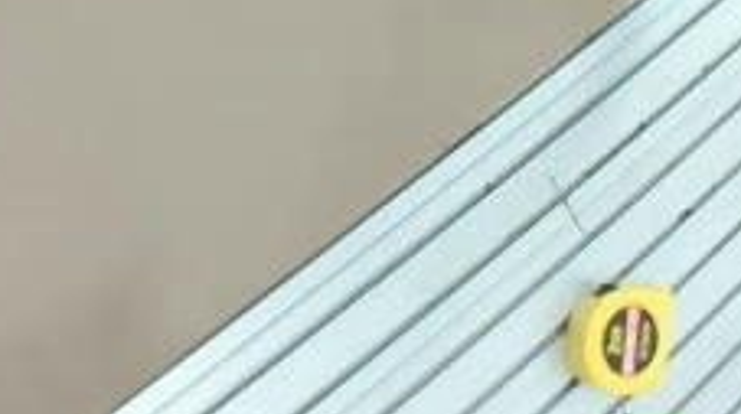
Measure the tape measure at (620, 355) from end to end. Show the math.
Real span ≈ 5.9 cm
Edges: (620, 288), (620, 396)
Span in pixels = 396 - 288 = 108 px
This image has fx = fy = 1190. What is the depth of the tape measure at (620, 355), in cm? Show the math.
Depth = focal length * real span / span in pixels = 1190 * 5.9 / 108 = 65.0 cm
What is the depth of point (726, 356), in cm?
67.5
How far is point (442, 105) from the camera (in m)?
0.454
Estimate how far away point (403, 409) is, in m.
0.600
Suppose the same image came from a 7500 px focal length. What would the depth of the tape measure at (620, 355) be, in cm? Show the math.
Depth = focal length * real span / span in pixels = 7500 * 5.9 / 108 = 409.7 cm
